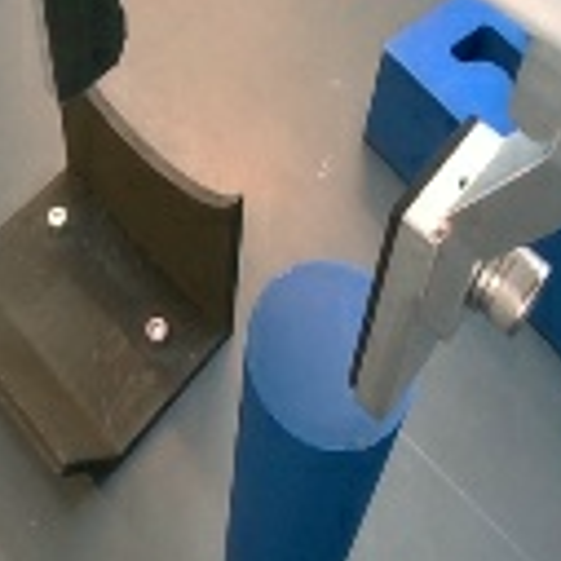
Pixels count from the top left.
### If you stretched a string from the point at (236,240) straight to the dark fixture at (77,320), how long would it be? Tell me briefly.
About 8.7 centimetres, straight-line.

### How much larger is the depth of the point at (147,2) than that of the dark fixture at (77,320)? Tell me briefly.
Just about 12.8 centimetres.

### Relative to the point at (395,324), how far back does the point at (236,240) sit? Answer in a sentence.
The point at (236,240) is farther by 16.9 centimetres.

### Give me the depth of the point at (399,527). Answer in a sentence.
Its depth is about 30.6 centimetres.

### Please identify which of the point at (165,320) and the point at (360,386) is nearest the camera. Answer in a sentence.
The closer one is the point at (360,386).

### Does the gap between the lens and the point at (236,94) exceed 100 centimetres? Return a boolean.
False

